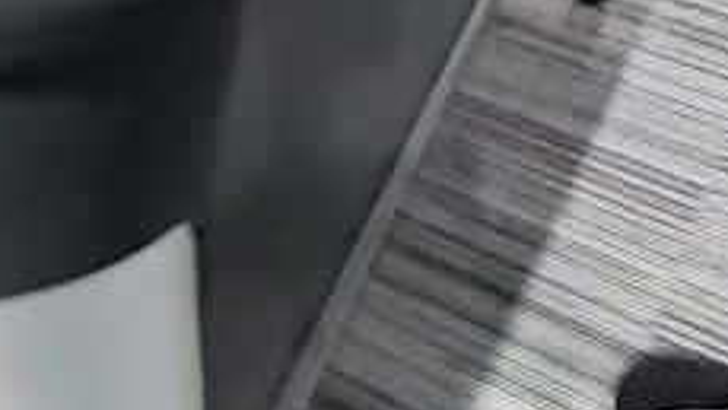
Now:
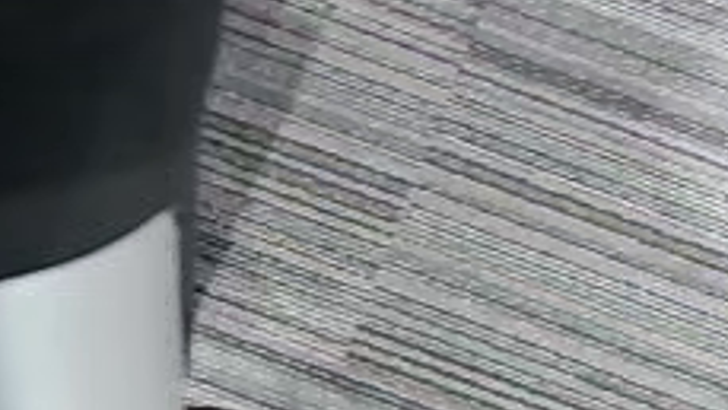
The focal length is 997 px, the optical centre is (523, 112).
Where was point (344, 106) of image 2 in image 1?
[648, 121]
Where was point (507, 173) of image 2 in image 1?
out of view
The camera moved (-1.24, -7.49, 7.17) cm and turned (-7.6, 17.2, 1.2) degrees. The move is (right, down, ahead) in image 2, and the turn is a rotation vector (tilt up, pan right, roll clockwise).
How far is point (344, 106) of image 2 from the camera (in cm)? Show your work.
Same point in image 1: (648, 121)
Lens distortion: small
With the camera's turn undone = (648, 121) rotated by (7.6, -17.2, -1.2) degrees = (344, -13)
Disparity in y = -13 - 106 = -119 px
Pixels from centre = -13 - 112 = -125 px
Depth = (focal length · move down - pixels from centre · move ahead) / disparity = (997 · (-7.49) - (-125) · 7.17) / (-119) = (-7467.53 - (-896.25)) / (-119) = -6571.28 / (-119) = 55.2 cm
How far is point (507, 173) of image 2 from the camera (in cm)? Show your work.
Same point in image 1: out of view, so can't triangulate
Depth by eye ≈ 55.1 cm
